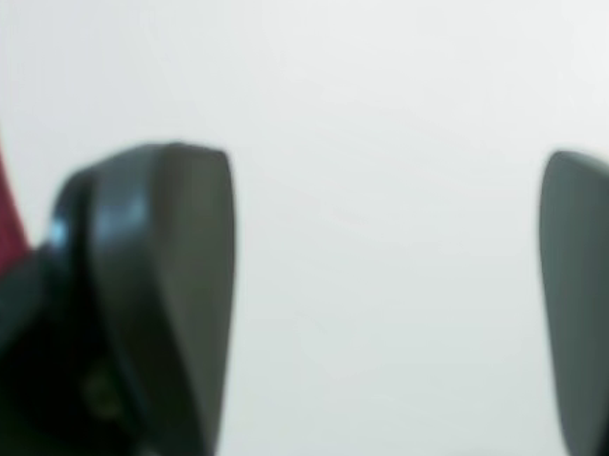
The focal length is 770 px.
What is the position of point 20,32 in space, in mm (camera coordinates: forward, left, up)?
(186, 64, 45)

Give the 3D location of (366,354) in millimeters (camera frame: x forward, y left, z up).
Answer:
(189, -16, -32)

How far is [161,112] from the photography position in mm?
190

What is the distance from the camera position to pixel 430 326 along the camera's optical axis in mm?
195

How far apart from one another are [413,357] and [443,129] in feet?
0.21

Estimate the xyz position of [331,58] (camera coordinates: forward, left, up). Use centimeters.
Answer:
(20.4, -0.8, 4.4)

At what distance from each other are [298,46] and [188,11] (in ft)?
0.09

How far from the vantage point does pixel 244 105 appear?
0.20 m

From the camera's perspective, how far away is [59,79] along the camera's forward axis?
186 mm

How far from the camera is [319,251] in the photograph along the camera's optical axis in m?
0.19

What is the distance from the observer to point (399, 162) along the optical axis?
0.665 feet

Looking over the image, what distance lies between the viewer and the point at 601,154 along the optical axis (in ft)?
0.72

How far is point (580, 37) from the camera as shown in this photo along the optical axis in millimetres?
226

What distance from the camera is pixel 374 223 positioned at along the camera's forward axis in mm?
198
